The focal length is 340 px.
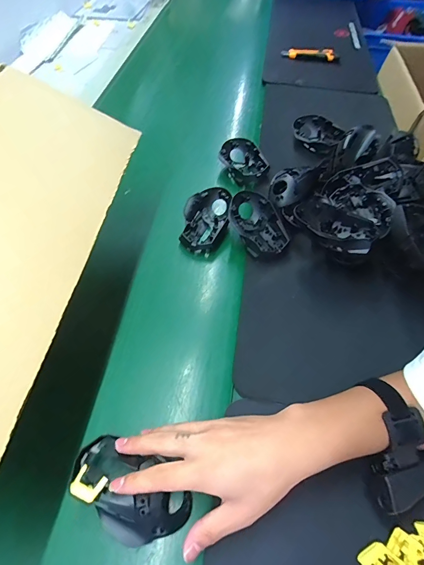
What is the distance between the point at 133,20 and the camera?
110.4 centimetres

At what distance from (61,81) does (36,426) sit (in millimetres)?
868

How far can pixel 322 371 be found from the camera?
1.325 feet

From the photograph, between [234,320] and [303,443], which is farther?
[234,320]

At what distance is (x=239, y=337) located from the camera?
43.4 centimetres

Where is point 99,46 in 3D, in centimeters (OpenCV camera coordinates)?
(-34.3, -72.2, 102.8)

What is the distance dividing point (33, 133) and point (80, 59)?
732 mm

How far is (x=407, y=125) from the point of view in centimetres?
79.0

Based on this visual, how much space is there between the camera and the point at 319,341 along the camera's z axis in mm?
424

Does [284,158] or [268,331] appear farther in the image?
[284,158]

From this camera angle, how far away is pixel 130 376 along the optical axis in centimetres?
42.8

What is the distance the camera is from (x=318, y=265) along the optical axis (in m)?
0.489

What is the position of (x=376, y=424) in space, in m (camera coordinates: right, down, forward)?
(0.148, 0.127, 0.302)

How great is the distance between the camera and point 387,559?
30.0cm

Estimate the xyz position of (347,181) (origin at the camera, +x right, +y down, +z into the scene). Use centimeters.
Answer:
(22.1, -16.5, 55.2)

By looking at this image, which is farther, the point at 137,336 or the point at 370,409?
the point at 137,336

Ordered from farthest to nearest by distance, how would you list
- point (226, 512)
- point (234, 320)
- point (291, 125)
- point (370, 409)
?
point (291, 125), point (234, 320), point (370, 409), point (226, 512)

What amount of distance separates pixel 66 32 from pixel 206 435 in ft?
4.126

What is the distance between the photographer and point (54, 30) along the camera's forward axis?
102.8 centimetres

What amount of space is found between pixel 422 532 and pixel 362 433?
118 millimetres

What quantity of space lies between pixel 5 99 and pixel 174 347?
0.359 metres

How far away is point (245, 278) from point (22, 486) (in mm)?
355

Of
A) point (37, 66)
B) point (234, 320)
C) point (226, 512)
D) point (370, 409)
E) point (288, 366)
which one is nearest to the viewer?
point (226, 512)
